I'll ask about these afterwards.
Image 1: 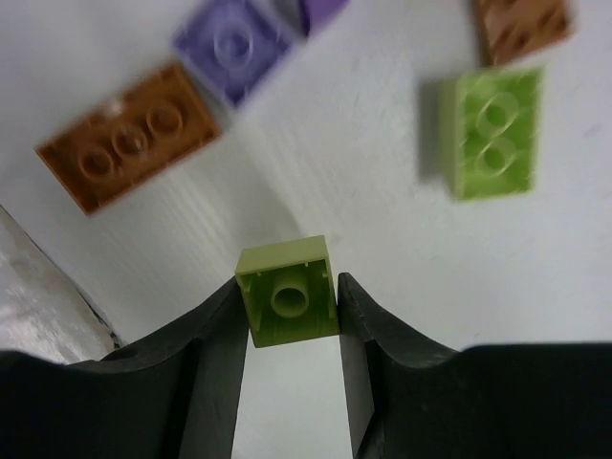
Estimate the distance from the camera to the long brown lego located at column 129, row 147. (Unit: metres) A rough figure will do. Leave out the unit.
0.15
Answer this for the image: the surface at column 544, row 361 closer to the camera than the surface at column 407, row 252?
Yep
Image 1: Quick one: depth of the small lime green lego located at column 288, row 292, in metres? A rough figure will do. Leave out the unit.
0.14
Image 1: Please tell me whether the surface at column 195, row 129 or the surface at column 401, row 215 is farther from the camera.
surface at column 401, row 215
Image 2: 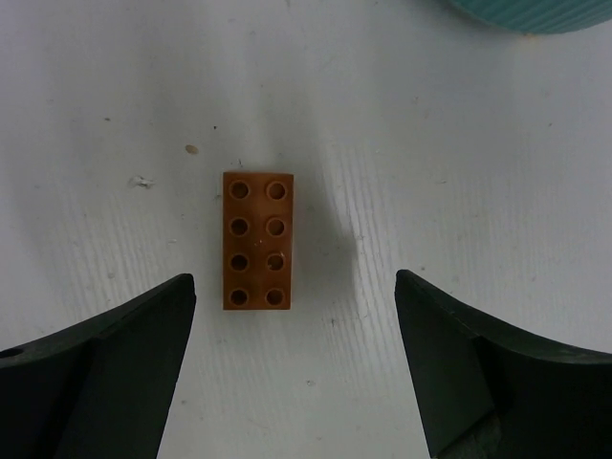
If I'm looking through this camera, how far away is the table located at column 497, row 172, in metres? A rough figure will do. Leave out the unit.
0.19
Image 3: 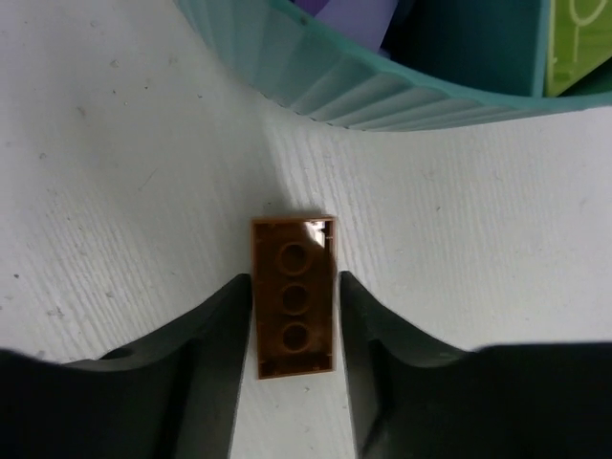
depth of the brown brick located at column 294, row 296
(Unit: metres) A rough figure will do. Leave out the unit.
0.15
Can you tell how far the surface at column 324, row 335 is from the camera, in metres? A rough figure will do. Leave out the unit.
0.15
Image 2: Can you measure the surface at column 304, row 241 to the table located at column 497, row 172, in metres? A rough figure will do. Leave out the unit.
0.10
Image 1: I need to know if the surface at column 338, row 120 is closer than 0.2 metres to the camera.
Yep
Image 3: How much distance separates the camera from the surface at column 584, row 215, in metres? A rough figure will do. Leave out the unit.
0.18
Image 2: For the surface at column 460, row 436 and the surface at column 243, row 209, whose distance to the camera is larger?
surface at column 243, row 209
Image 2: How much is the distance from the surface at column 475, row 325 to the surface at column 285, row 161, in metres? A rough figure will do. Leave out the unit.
0.12
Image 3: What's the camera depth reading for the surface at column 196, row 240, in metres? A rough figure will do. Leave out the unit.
0.14
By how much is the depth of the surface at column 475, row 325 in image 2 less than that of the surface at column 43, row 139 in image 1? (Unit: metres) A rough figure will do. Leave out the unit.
0.06
